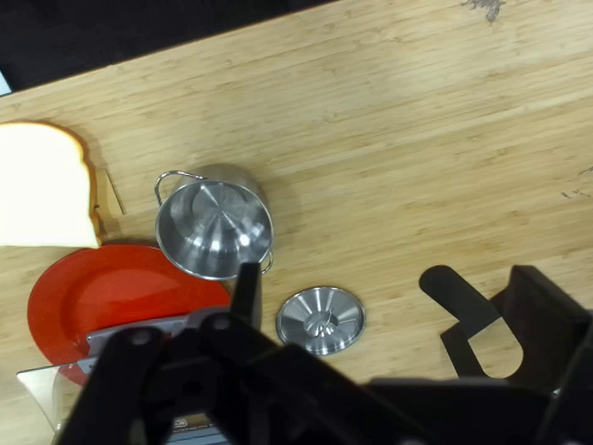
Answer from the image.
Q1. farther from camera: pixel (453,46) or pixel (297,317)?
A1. That's pixel (297,317).

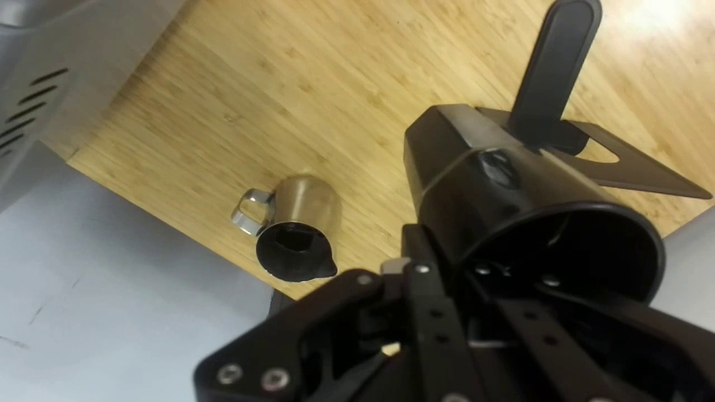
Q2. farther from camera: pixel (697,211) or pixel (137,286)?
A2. That's pixel (137,286).

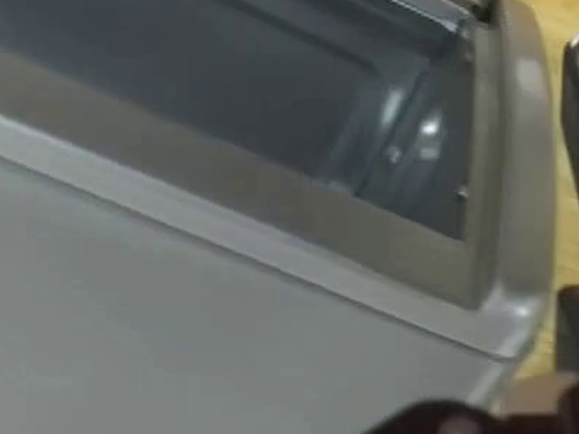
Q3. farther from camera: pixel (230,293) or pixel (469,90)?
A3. That's pixel (469,90).

